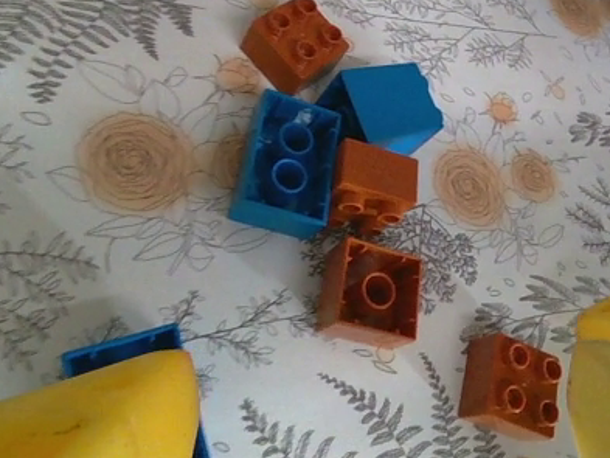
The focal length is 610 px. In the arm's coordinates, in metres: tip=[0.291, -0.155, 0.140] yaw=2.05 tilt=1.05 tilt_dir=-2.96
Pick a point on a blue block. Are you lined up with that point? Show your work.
Blue block: at (281, 196)
Where the gripper would land if lowered vertically: (202, 441)
Gap right in the picture ≈ 0.013 m
Gap up in the picture ≈ 0.079 m
Picture right, in the arm's axes = (cos(yaw), sin(yaw)) = (cos(2.05), sin(2.05)) = (-0.461, 0.887)
Picture up, in the arm's axes = (-sin(yaw), cos(yaw)) = (-0.887, -0.461)
Move = gap right * picture right + gap up * picture up = 0.013 * (-0.461, 0.887) + 0.079 * (-0.887, -0.461) = (-0.076, -0.025) m
Target = tip + move = (0.291, -0.155) + (-0.076, -0.025) = (0.215, -0.180) m
Length of the move = sqrt((-0.076)^2 + (-0.025)^2) = 0.080 m
Lined up (within 0.02 m)? 0.080 >= 0.02, so no
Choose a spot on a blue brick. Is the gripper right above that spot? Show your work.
Blue brick: at (146, 339)
Where the gripper would land if lowered vertically: (202, 441)
Gap right in the picture ≈ -0.025 m
Gap up in the picture ≈ 0.025 m
Picture right, in the arm's axes = (cos(yaw), sin(yaw)) = (cos(2.05), sin(2.05)) = (-0.461, 0.887)
Picture up, in the arm's axes = (-sin(yaw), cos(yaw)) = (-0.887, -0.461)
Move = gap right * picture right + gap up * picture up = -0.025 * (-0.461, 0.887) + 0.025 * (-0.887, -0.461) = (-0.011, -0.034) m
Target = tip + move = (0.291, -0.155) + (-0.011, -0.034) = (0.280, -0.189) m
Length of the move = sqrt((-0.011)^2 + (-0.034)^2) = 0.036 m
Lined up (within 0.02 m)? 0.036 >= 0.02, so no
